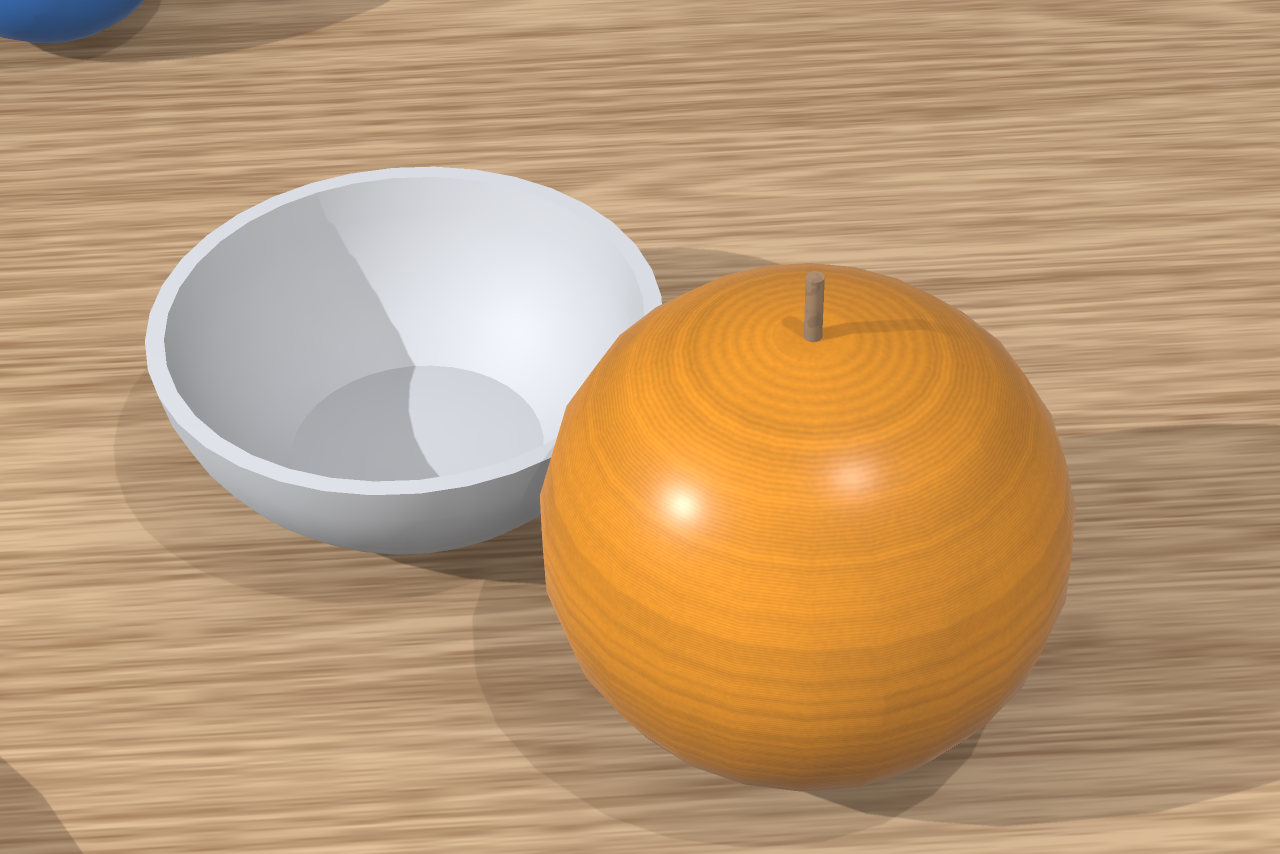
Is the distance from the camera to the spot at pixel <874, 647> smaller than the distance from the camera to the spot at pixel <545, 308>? Yes
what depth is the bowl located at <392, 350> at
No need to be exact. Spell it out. Four hundred forty-four millimetres
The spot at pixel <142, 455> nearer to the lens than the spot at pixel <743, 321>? No
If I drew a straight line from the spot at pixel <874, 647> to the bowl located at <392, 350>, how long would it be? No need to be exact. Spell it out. One hundred forty millimetres
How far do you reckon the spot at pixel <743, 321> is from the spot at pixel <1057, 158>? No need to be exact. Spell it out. One hundred sixty-four millimetres
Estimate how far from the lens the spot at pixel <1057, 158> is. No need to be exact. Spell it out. Four hundred ninety-three millimetres
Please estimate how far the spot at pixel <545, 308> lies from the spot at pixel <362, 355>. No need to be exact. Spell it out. Thirty-three millimetres
